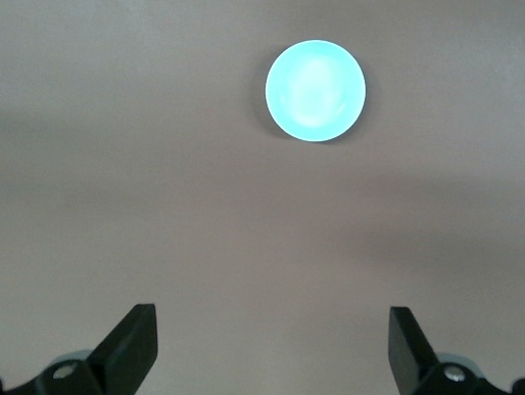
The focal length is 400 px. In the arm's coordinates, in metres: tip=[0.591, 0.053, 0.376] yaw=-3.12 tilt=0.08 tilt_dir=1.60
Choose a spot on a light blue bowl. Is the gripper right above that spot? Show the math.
Light blue bowl: at (315, 82)
Going straight down, the gripper lands at: (291, 162)
Offset right in the picture ≈ 0.031 m
Offset up in the picture ≈ 0.104 m
Picture right, in the arm's axes = (cos(yaw), sin(yaw)) = (cos(-3.12), sin(-3.12)) = (-1.000, -0.022)
Picture up, in the arm's axes = (-sin(yaw), cos(yaw)) = (0.022, -1.000)
Move = offset right · picture right + offset up · picture up = 0.031 · (-1.000, -0.022) + 0.104 · (0.022, -1.000) = (-0.029, -0.105) m
Target = tip + move = (0.591, 0.053) + (-0.029, -0.105) = (0.562, -0.052) m
Length of the move = √((-0.029)² + (-0.105)²) = 0.109 m
Lined up (within 0.02 m)? 0.109 ≥ 0.02, so no
